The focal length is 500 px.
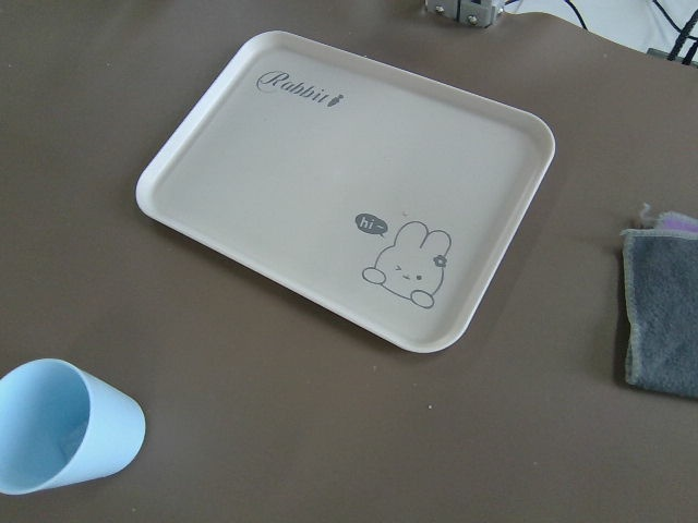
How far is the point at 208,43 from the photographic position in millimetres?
511

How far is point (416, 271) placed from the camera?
38.3cm

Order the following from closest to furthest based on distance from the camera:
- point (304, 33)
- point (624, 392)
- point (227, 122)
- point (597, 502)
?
point (597, 502) < point (624, 392) < point (227, 122) < point (304, 33)

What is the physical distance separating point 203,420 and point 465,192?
26.4 cm

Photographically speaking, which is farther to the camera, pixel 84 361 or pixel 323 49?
pixel 323 49

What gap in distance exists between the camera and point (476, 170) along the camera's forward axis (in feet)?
1.344

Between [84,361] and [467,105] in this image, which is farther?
[467,105]

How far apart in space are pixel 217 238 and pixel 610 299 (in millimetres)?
305

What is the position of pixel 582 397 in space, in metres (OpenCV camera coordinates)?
(0.155, 0.091, 0.335)

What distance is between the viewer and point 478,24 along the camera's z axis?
1.519 ft

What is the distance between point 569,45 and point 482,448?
0.352 metres

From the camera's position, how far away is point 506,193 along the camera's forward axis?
1.306 ft

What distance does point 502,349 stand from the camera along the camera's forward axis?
354 millimetres

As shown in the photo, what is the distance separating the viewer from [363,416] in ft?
1.145

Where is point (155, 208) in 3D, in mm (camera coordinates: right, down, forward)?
(-169, -45, 437)

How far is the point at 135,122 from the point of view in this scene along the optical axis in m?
0.483

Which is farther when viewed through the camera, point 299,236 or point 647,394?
point 299,236

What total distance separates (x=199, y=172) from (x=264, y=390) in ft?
0.670

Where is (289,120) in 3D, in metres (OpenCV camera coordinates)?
(-0.055, -0.127, 0.457)

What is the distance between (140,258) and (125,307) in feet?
0.141

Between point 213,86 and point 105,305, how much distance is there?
22.0 cm

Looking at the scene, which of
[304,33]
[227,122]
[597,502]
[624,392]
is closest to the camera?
[597,502]

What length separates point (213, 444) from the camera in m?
0.356
